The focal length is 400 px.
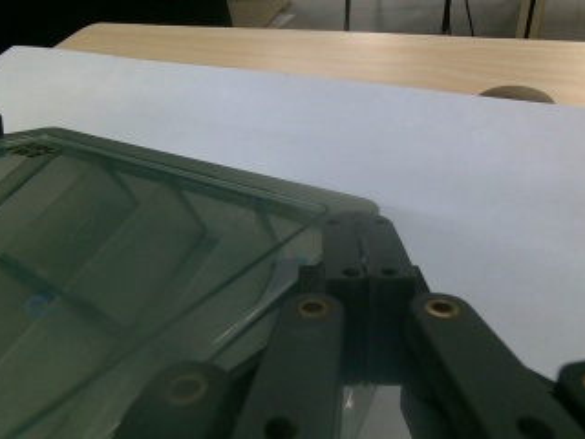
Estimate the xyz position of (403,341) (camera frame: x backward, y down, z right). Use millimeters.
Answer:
(-76, 24, 22)

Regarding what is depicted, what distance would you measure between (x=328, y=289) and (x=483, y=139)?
6.48 inches

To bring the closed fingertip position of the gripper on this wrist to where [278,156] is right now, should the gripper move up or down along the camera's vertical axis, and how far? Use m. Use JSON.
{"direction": "up", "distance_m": 0.044}

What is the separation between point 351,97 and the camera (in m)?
0.254

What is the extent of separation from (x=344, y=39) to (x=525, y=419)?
0.355m

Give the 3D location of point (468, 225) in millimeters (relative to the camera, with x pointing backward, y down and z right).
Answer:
(-172, 3, 79)

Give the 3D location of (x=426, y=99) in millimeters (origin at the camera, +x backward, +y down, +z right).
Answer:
(-235, -72, 81)

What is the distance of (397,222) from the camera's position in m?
0.184

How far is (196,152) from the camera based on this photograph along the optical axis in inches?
10.19

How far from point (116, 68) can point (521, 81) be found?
1.113ft

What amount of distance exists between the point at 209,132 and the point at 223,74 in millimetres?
74

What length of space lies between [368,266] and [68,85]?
0.391 m

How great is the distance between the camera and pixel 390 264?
8.3 cm

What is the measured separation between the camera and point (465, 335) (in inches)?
2.40

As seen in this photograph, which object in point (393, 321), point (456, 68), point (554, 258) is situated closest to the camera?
point (393, 321)

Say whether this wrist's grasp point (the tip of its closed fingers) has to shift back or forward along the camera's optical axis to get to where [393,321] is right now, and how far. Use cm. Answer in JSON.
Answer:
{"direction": "back", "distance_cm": 3.3}

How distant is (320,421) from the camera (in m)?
0.047

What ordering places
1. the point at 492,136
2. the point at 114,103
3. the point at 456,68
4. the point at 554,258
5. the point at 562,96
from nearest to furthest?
the point at 554,258 < the point at 492,136 < the point at 562,96 < the point at 456,68 < the point at 114,103

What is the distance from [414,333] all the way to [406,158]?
6.15 inches

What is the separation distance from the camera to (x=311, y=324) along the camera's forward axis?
66mm

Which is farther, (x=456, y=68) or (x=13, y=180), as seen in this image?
(x=456, y=68)

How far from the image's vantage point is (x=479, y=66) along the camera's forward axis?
0.906 feet

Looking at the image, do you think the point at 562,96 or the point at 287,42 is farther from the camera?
the point at 287,42

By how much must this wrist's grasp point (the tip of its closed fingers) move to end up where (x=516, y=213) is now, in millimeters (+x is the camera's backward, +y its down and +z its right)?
(-58, -9, 84)

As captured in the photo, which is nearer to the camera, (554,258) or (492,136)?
(554,258)

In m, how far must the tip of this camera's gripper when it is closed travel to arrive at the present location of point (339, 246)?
0.021

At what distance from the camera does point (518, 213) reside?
0.557 ft
